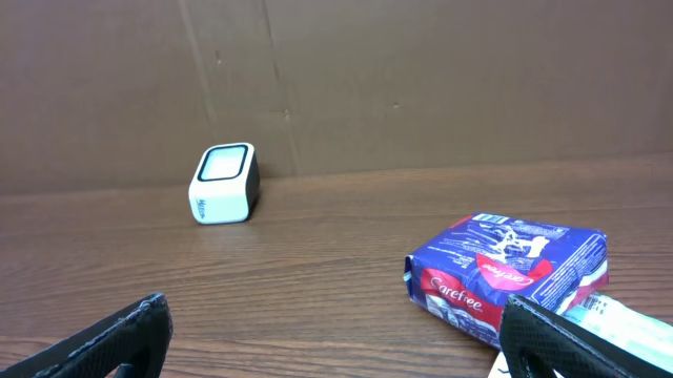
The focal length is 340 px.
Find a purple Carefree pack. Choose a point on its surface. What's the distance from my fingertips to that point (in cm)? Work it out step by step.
Where the fingertips would meet: pixel (332, 312), depth ≈ 9.5 cm
Purple Carefree pack: pixel (498, 256), depth ≈ 27.8 cm
Ahead = object depth - fingertip depth = 27.8 - 9.5 = 18.3 cm
Right of the fingertips ≈ 13.6 cm
Down from the fingertips ≈ 2.2 cm
Straight-line distance = sqrt(ahead^2 + right^2 + down^2) = sqrt(18.3^2 + 13.6^2 + 2.2^2) = 22.9 cm
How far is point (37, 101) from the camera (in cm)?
67.8
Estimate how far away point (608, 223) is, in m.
0.412
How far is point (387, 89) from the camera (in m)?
0.579
